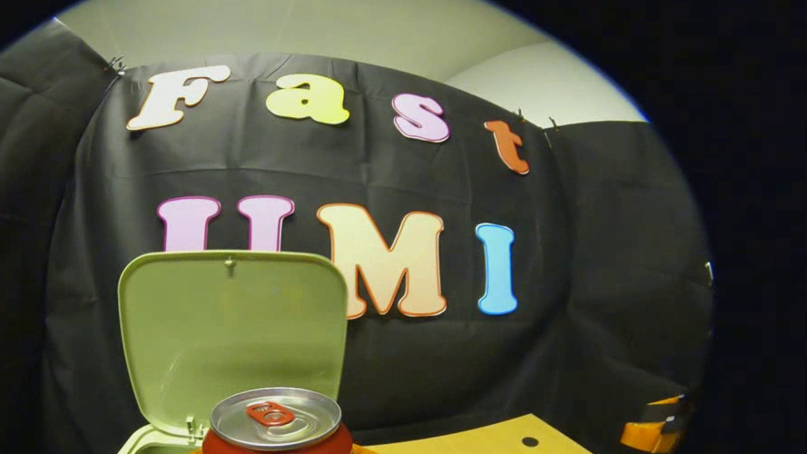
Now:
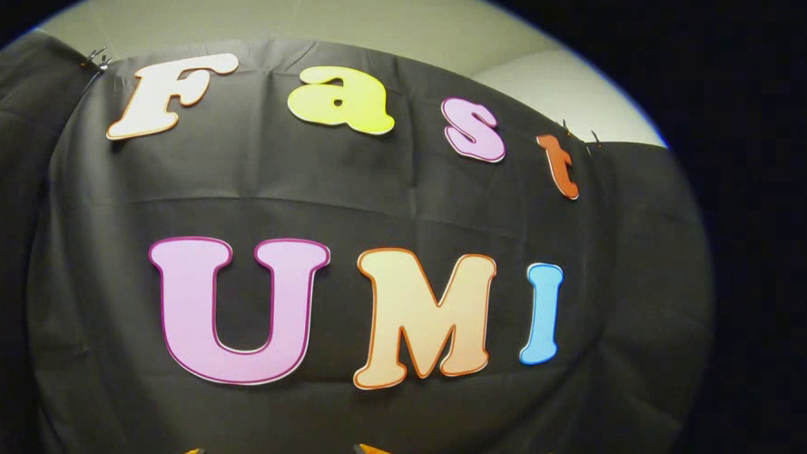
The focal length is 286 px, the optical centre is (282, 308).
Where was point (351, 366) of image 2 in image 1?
hidden
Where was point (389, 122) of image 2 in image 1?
[345, 114]
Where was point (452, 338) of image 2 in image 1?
[406, 280]
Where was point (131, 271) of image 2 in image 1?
[140, 224]
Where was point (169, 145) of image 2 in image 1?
[175, 133]
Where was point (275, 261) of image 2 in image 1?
[252, 211]
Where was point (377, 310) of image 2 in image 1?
[334, 250]
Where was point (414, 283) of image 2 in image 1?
[366, 231]
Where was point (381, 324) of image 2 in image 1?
[339, 262]
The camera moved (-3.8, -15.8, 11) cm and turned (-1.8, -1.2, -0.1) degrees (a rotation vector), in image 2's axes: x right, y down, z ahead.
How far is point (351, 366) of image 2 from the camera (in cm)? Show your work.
Match in image 1: hidden, so can't triangulate
Estimated depth ≈ 48.6 cm
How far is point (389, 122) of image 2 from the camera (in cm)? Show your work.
Match in image 1: (345, 114)
Lens distortion: too large to triangulate
Estimated depth ≈ 42.8 cm
